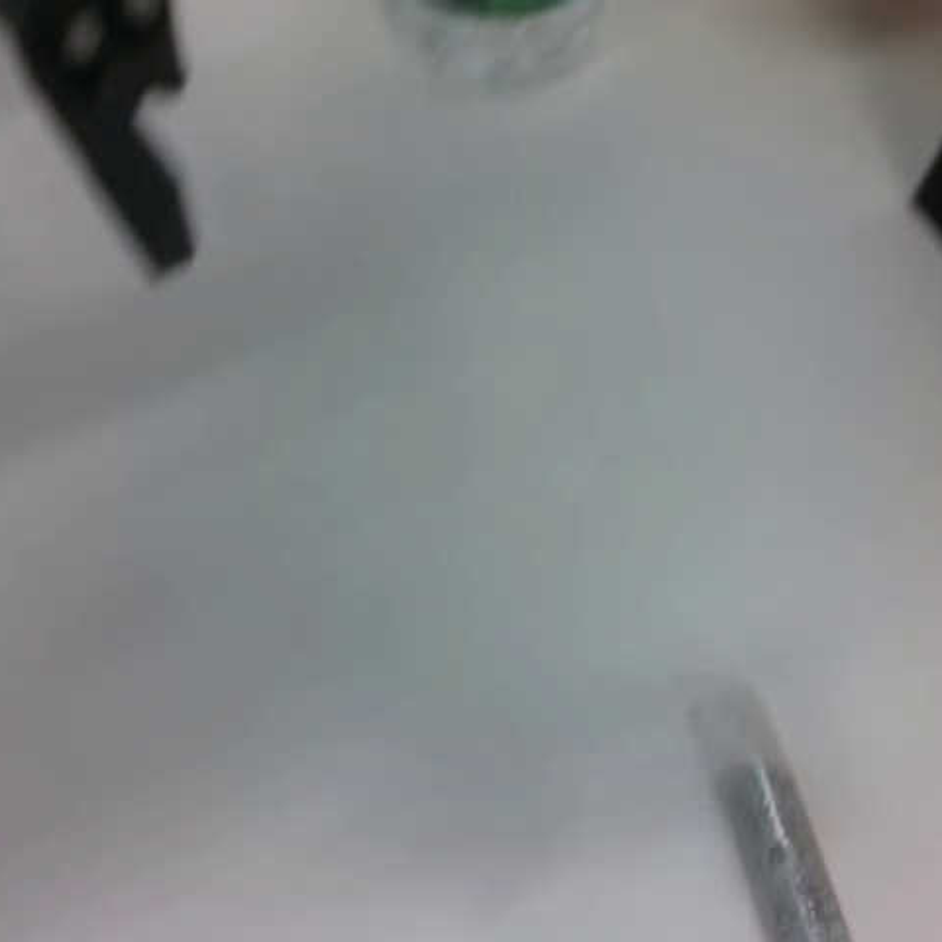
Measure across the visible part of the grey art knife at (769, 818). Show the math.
Physical size ≈ 1.6 cm
Endpoints: (732, 832), (804, 806)
Size in pixels = √((804 - 732)² + (832 - 806)²) = 77 px
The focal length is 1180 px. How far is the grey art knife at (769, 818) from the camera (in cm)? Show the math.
Distance = focal length · physical size / size in pixels = 1180 · 1.6 / 77 = 24.5 cm
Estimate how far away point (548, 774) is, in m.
0.254
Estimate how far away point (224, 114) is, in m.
0.318
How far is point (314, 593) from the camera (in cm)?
26.8
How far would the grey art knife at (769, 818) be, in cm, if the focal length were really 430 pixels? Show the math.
Distance = focal length · physical size / size in pixels = 430 · 1.6 / 77 = 8.9 cm
